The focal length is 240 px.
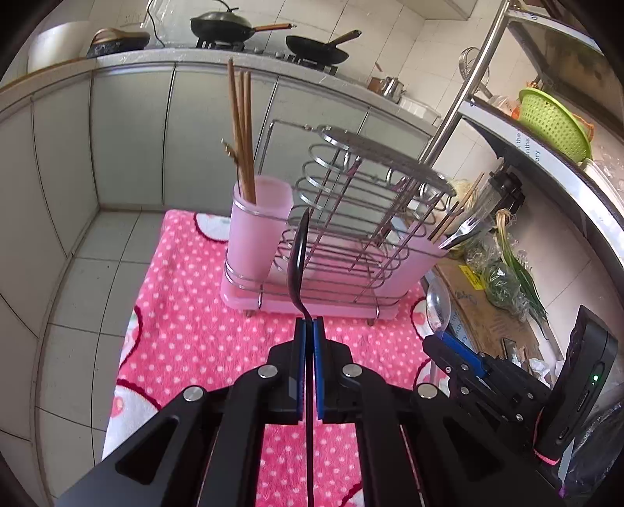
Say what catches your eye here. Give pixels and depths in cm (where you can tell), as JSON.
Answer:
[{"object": "black spoon", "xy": [297, 257], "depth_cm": 12.6}, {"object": "rack", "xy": [351, 218]}]

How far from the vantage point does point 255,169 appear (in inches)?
38.22

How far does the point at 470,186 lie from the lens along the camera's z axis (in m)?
0.547

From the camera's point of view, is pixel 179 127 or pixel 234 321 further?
pixel 179 127

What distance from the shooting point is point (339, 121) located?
873 millimetres

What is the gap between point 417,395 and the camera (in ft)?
0.205

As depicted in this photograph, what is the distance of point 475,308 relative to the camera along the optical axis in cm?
46.1

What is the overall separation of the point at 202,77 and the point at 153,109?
0.232 meters

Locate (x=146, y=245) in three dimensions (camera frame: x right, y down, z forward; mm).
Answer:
(-715, -82, 872)

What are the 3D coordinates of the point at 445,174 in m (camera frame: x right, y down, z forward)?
(0.626, -0.417, 0.931)

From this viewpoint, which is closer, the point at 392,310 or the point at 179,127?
the point at 392,310

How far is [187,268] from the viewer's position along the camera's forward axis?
1.054 ft

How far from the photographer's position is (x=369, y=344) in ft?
1.145

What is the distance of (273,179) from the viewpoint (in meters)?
0.247

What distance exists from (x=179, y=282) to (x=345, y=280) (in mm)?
246

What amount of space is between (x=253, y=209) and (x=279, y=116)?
0.809 m

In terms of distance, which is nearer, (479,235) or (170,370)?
(170,370)

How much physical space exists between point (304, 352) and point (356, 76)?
5.332 feet
